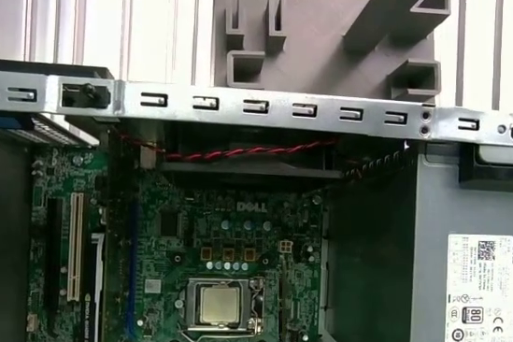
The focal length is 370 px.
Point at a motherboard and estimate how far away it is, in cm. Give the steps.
Position in the image: (166, 287)
Edges: (28, 293), (317, 312)
Size in the image = √((317 − 28)² + (312 − 293)²) = 290 px
True size ≈ 24.3 cm
Distance = focal length × true size / size in the image = 370 × 24.3 / 290 = 31.0 cm
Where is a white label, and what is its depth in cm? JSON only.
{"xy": [482, 262], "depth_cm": 19.3}
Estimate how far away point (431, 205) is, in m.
0.190
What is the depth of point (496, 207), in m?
0.194
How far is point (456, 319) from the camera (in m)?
0.191
